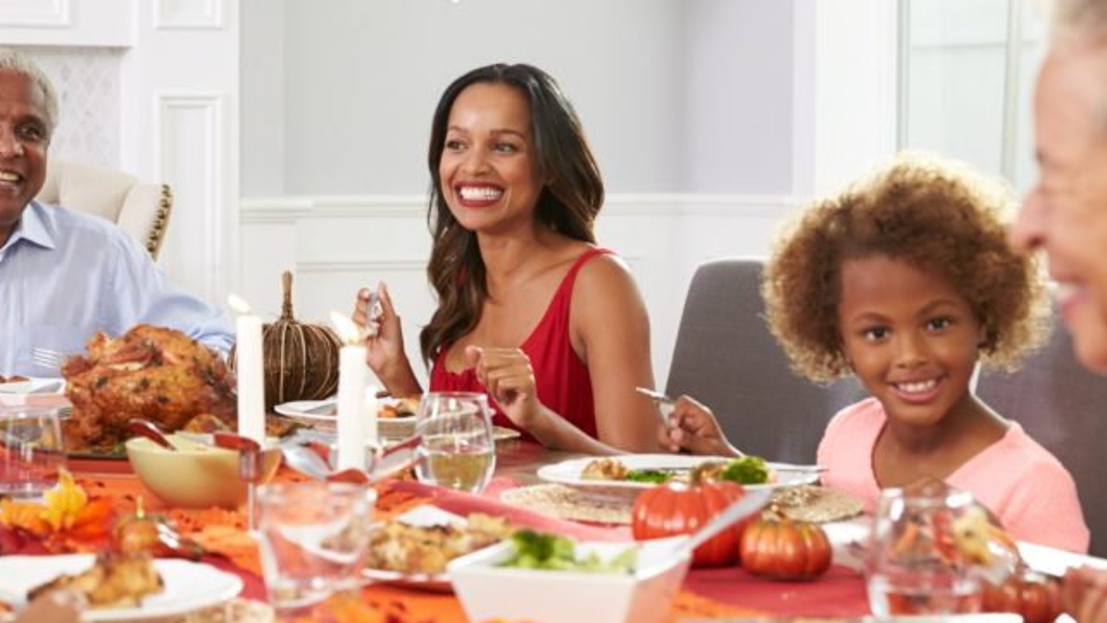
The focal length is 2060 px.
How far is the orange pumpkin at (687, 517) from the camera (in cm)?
198.5
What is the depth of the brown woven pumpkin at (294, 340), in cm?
325.6
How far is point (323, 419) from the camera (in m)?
2.90
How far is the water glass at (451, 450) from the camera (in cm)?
231.2
